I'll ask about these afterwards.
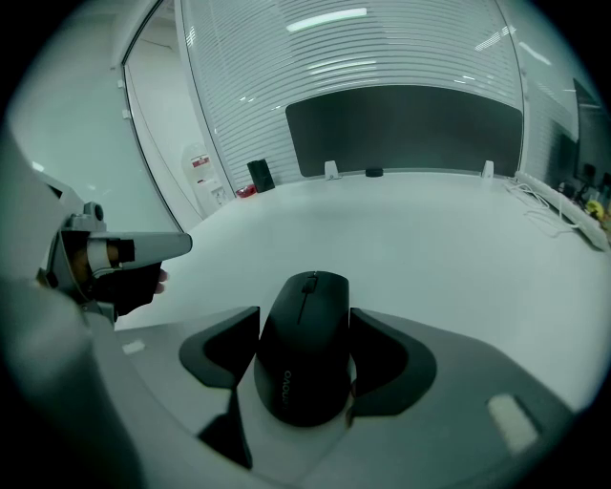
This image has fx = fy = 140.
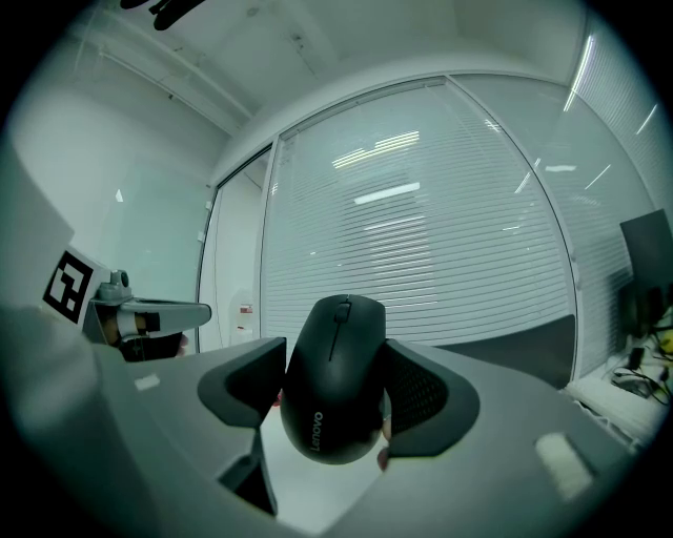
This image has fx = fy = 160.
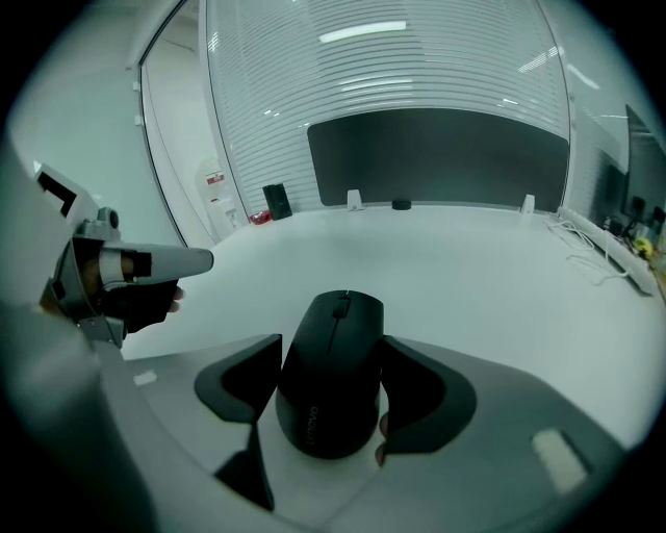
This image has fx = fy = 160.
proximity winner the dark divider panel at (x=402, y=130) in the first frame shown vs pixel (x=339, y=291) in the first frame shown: pixel (x=339, y=291) in the first frame shown
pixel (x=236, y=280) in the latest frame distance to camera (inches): 9.8
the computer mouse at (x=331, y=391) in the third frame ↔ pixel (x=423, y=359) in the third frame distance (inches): 2.0
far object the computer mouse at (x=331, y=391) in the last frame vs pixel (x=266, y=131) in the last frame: pixel (x=266, y=131) in the last frame
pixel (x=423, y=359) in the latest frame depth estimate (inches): 2.5
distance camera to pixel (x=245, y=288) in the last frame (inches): 8.9
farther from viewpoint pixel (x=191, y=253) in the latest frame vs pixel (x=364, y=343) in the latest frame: pixel (x=191, y=253) in the latest frame
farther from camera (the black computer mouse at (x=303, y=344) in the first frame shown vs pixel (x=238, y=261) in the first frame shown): pixel (x=238, y=261) in the first frame shown
